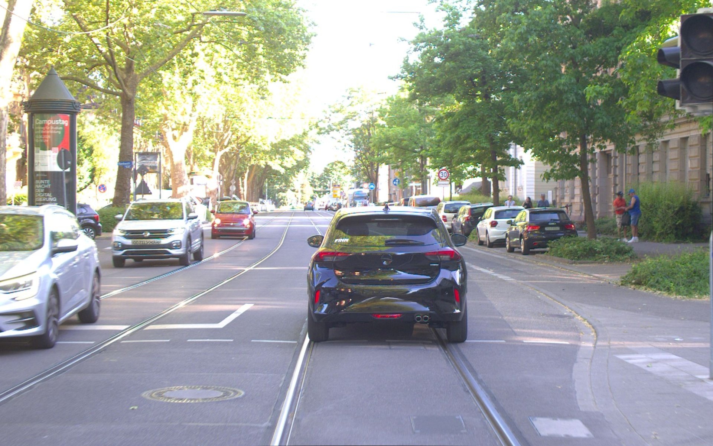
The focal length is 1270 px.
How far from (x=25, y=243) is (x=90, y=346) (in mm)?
1486

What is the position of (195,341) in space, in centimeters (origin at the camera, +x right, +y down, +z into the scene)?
(-166, 127, 1329)

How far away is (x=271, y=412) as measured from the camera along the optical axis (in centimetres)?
910

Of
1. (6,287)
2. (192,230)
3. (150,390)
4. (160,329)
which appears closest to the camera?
(150,390)

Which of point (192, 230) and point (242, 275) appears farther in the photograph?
point (192, 230)

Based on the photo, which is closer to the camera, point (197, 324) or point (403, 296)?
point (403, 296)

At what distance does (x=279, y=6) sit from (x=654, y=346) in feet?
137

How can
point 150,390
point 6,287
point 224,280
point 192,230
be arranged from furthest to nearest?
point 192,230 → point 224,280 → point 6,287 → point 150,390

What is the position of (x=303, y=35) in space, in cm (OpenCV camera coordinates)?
(-213, -768, 5378)

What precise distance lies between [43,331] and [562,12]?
70.0 ft

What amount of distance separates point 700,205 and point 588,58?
10760 mm

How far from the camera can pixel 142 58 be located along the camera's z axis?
58791 mm

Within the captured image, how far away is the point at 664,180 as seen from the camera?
44207mm

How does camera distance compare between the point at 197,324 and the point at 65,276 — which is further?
the point at 197,324

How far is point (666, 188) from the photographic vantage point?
43.1 m

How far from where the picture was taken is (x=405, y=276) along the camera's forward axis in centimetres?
1272

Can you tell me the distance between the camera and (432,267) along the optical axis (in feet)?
41.8

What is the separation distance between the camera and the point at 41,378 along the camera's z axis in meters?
10.9

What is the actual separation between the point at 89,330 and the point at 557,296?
28.8 ft

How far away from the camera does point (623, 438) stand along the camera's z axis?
835 cm

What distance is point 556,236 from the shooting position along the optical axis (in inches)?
1504

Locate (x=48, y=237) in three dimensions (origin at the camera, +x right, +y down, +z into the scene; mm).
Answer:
(-3520, 221, 14627)

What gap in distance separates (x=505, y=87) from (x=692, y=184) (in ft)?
38.7
